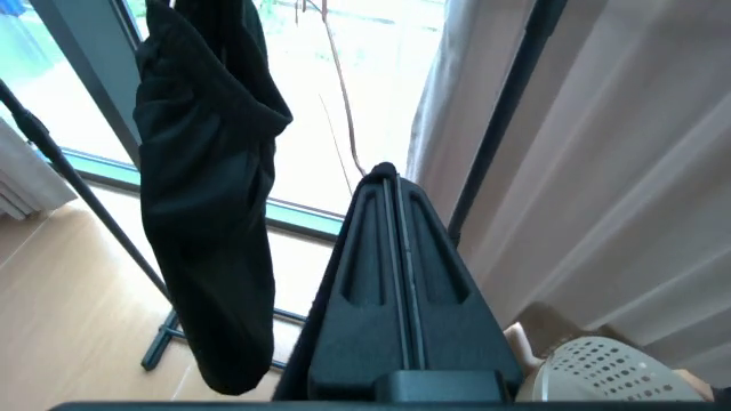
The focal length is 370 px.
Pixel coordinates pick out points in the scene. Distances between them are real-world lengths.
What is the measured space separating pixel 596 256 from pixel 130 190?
1599 millimetres

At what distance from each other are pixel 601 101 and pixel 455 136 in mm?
215

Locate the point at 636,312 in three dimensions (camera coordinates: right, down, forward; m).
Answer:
(0.679, 0.272, 0.905)

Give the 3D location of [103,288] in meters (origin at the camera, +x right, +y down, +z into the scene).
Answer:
(-0.871, 0.286, 1.218)

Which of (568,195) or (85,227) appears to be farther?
(85,227)

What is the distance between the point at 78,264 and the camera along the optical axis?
1.263 metres

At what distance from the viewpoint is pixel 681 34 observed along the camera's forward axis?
17.30 inches

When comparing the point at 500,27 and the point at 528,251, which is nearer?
the point at 500,27

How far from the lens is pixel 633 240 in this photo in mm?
747

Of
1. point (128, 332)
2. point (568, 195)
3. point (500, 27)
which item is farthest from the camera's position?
point (128, 332)

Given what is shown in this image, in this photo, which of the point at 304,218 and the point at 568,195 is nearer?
the point at 568,195

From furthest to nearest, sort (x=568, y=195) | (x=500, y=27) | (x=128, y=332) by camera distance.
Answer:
1. (x=128, y=332)
2. (x=568, y=195)
3. (x=500, y=27)

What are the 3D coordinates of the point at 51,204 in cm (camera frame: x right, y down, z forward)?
(-118.3, 0.8, 137.9)

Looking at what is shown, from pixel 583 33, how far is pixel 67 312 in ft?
5.003

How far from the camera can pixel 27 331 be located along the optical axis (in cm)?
112.1

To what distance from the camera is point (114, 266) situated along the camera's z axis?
1268 mm

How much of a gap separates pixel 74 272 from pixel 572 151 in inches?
59.62

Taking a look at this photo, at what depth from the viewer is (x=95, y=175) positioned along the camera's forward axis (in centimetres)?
144.9

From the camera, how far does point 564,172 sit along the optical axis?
670 mm

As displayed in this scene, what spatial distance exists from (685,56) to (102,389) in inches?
58.44

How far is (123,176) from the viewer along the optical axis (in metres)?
1.456

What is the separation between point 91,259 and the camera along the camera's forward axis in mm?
1275

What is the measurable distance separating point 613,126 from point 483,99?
8.23 inches
